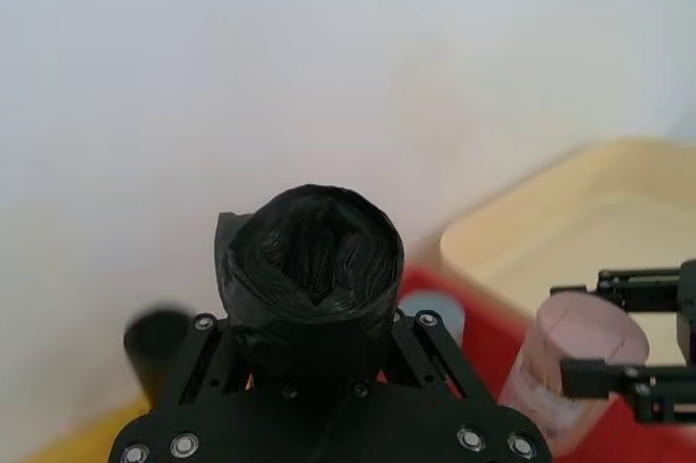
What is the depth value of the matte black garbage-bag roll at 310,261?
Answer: 13.5 centimeters.
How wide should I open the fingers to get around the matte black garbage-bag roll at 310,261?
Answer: 4.8 centimeters.
